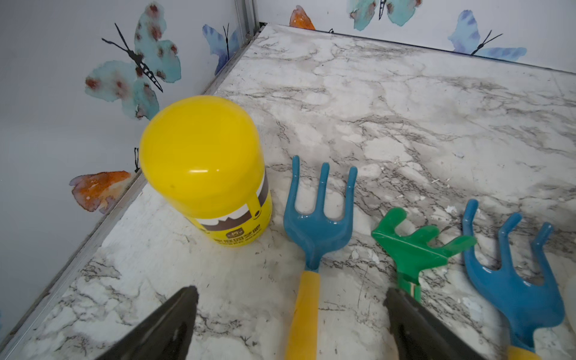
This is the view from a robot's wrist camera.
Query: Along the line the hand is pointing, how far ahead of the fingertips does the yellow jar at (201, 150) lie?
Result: About 4.6 cm
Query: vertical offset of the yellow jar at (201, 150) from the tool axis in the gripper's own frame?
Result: Up: 5.2 cm
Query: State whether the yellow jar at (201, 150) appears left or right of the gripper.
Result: Left
